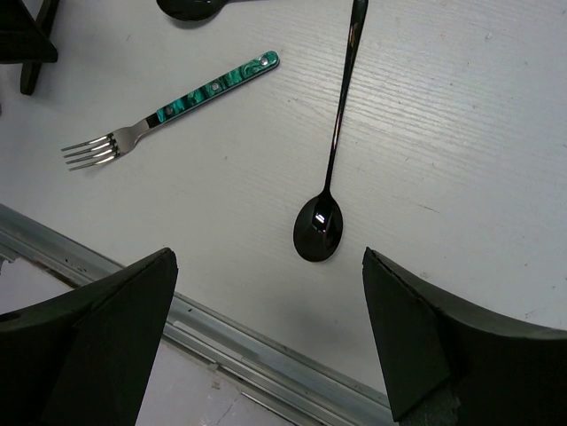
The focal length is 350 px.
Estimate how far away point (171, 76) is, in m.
0.307
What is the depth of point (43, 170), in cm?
35.0
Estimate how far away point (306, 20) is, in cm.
27.5
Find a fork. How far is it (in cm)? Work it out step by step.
Pixel: (107, 148)
Edge pixels: (68, 163), (277, 64)
Span in the image = sqrt((277 - 68)^2 + (163 - 64)^2) = 231 px
Real span ≈ 21.0 cm
Distance = focal length * real span / span in the image = 350 * 21.0 / 231 = 31.8 cm
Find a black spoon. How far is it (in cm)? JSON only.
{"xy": [317, 230], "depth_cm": 26.3}
